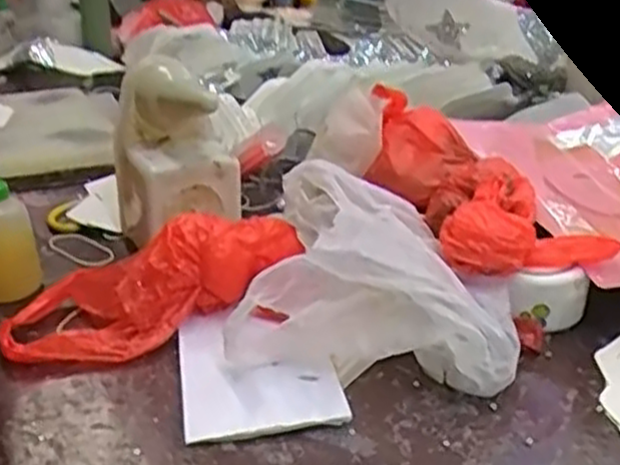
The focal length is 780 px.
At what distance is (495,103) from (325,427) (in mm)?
603

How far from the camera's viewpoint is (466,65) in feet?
3.388

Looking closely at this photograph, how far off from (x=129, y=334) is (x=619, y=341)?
436 millimetres

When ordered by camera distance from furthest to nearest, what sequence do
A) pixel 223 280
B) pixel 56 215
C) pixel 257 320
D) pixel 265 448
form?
pixel 56 215, pixel 223 280, pixel 257 320, pixel 265 448

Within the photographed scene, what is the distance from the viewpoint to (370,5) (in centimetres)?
161.5

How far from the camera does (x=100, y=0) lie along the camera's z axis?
1.651 m

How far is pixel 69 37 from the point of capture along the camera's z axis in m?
1.903

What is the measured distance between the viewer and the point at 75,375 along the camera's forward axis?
655 millimetres

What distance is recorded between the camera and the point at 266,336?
637 mm

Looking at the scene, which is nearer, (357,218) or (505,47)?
(357,218)

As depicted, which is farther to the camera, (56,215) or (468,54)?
(468,54)

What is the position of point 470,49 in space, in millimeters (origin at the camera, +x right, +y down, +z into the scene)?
(209, -239, 1020)

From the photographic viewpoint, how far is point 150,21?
174.0cm

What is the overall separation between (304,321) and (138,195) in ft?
0.947

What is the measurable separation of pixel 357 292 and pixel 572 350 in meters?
0.216

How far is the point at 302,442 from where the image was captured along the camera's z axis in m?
0.574

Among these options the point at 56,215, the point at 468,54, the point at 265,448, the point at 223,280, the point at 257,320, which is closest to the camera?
the point at 265,448

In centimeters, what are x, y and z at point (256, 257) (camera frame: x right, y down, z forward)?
(-5.0, 2.3, 73.3)

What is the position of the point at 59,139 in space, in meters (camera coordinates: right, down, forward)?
(-0.378, -0.140, 1.162)

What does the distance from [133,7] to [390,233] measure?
1.310 meters

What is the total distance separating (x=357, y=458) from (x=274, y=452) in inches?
2.35

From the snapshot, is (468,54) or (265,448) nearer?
(265,448)

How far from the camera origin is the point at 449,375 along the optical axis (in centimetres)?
62.7
